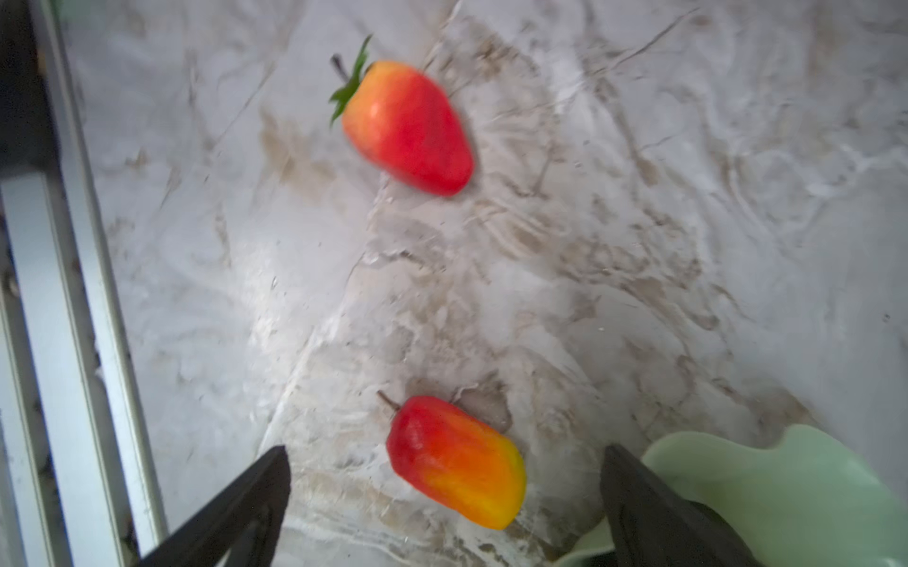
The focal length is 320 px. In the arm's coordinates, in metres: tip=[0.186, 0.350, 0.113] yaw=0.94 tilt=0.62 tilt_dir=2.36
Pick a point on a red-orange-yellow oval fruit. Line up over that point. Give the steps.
Red-orange-yellow oval fruit: at (457, 461)
Going straight down, the gripper lands at: (428, 407)
Gap right in the picture ~ 0.013 m
Gap up in the picture ~ -0.021 m
Picture right, in the arm's axes = (cos(yaw), sin(yaw)) = (cos(0.94), sin(0.94)) = (0.590, 0.808)
Picture up, in the arm's axes = (-sin(yaw), cos(yaw)) = (-0.808, 0.590)
Move = gap right * picture right + gap up * picture up = 0.013 * (0.590, 0.808) + (-0.021) * (-0.808, 0.590) = (0.025, -0.002) m
New position = tip + move = (0.186, 0.350) + (0.025, -0.002) = (0.211, 0.348) m
Length of the move = sqrt(0.025**2 + (-0.002)**2) = 0.025 m
Lined up before moving (within 0.02 m)? 0.025 >= 0.02, so no
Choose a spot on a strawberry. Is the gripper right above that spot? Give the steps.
Strawberry: at (408, 128)
Going straight down, the gripper lands at: (428, 407)
Gap right in the picture ~ -0.012 m
Gap up in the picture ~ 0.126 m
Picture right, in the arm's axes = (cos(yaw), sin(yaw)) = (cos(0.94), sin(0.94)) = (0.590, 0.808)
Picture up, in the arm's axes = (-sin(yaw), cos(yaw)) = (-0.808, 0.590)
Move = gap right * picture right + gap up * picture up = -0.012 * (0.590, 0.808) + 0.126 * (-0.808, 0.590) = (-0.109, 0.065) m
New position = tip + move = (0.186, 0.350) + (-0.109, 0.065) = (0.077, 0.415) m
Length of the move = sqrt((-0.109)**2 + 0.065**2) = 0.127 m
Lined up (within 0.02 m)? 0.127 >= 0.02, so no
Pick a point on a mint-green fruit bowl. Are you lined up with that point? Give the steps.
Mint-green fruit bowl: at (796, 490)
Going straight down, the gripper lands at: (428, 407)
Gap right in the picture ~ 0.190 m
Gap up in the picture ~ -0.041 m
Picture right, in the arm's axes = (cos(yaw), sin(yaw)) = (cos(0.94), sin(0.94)) = (0.590, 0.808)
Picture up, in the arm's axes = (-sin(yaw), cos(yaw)) = (-0.808, 0.590)
Move = gap right * picture right + gap up * picture up = 0.190 * (0.590, 0.808) + (-0.041) * (-0.808, 0.590) = (0.145, 0.129) m
New position = tip + move = (0.186, 0.350) + (0.145, 0.129) = (0.331, 0.479) m
Length of the move = sqrt(0.145**2 + 0.129**2) = 0.194 m
Lined up (within 0.02 m)? 0.194 >= 0.02, so no
